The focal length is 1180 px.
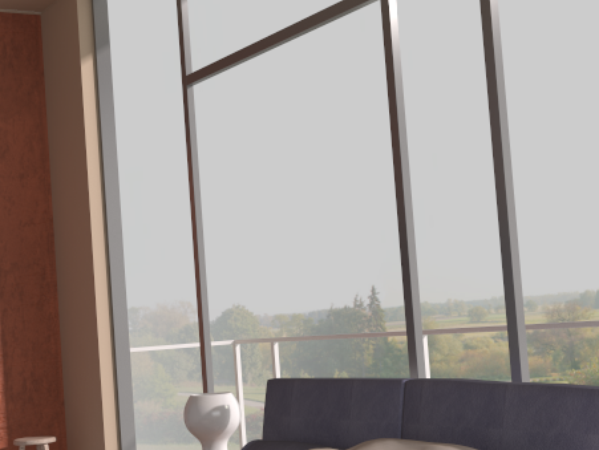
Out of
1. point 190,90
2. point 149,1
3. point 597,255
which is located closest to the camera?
point 190,90

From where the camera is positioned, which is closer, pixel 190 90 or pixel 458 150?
pixel 190 90

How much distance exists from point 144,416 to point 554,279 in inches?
337

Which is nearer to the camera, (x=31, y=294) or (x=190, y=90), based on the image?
(x=190, y=90)

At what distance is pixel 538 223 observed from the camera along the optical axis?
75.4ft

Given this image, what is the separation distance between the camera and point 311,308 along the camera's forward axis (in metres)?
23.4

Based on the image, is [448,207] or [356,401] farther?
[448,207]

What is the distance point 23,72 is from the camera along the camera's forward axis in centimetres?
707

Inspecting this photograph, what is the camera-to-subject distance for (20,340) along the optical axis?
687cm

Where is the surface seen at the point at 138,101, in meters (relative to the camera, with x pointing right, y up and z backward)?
(-3.30, 2.53, -24.13)

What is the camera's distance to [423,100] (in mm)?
23418

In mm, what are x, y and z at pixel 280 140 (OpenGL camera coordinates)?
(-378, 1703, -23717)

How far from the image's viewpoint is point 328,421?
399 cm

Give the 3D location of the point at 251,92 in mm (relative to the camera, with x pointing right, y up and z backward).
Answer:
(-971, 2679, -23861)

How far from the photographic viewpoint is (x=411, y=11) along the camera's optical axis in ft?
77.4

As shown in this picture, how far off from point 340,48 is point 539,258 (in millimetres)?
5708

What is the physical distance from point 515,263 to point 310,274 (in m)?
19.5

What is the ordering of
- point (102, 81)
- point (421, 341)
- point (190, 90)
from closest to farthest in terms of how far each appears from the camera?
1. point (421, 341)
2. point (190, 90)
3. point (102, 81)

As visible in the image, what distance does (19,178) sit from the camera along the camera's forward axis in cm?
698

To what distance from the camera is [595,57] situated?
23.1 metres

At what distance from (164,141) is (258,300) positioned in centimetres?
379

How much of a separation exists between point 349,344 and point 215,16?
718 cm

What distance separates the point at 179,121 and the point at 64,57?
1722 centimetres
